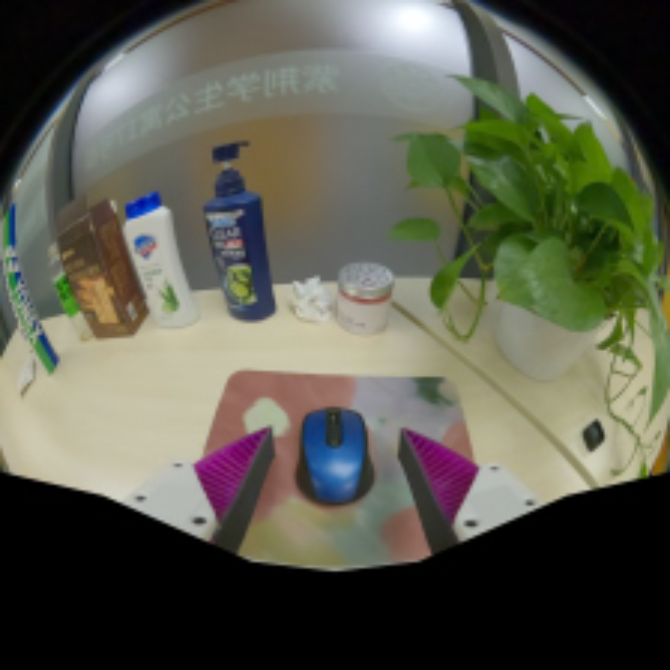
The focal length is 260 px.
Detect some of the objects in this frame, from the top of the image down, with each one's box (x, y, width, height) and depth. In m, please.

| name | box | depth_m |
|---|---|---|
| dark blue pump bottle | [203, 141, 72, 179] | 0.254 |
| white bottle | [123, 191, 77, 138] | 0.244 |
| glass jar with lid | [338, 263, 57, 72] | 0.297 |
| crumpled white tissue | [290, 278, 42, 45] | 0.352 |
| colorful mouse pad | [203, 371, 270, 197] | 0.163 |
| blue computer mouse | [296, 407, 78, 98] | 0.172 |

